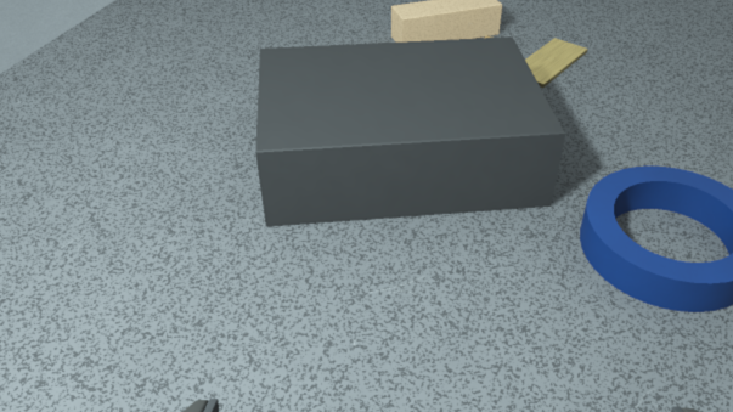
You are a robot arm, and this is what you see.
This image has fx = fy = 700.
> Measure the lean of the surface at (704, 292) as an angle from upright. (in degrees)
0
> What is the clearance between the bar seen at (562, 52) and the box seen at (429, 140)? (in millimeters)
44
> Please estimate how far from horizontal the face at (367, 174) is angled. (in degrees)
90
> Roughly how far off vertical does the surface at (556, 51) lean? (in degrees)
90
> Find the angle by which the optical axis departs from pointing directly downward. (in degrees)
50
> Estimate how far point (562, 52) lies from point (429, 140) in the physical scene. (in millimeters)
265
